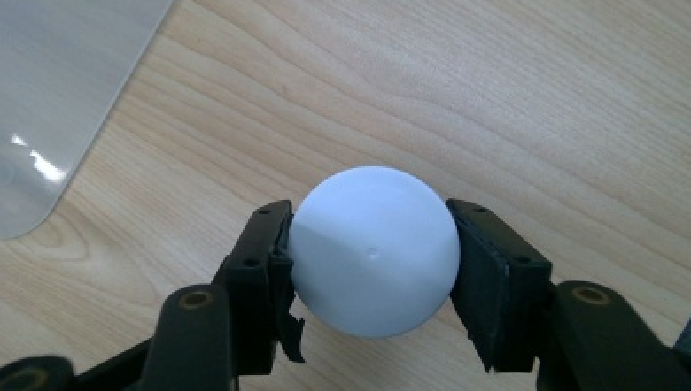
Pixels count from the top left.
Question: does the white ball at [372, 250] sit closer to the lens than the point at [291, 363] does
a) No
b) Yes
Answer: b

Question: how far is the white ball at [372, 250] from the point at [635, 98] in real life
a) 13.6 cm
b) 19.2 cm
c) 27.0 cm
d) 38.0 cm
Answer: a

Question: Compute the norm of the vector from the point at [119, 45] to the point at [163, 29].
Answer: 2.0 cm.

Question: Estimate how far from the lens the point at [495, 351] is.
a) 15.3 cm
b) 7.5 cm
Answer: b

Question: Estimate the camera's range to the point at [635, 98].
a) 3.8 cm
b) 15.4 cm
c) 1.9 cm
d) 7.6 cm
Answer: b

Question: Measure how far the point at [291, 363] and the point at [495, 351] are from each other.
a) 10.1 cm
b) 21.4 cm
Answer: a

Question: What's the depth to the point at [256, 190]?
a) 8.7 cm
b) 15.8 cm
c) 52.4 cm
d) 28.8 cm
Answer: b

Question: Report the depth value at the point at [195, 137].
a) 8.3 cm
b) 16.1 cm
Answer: b

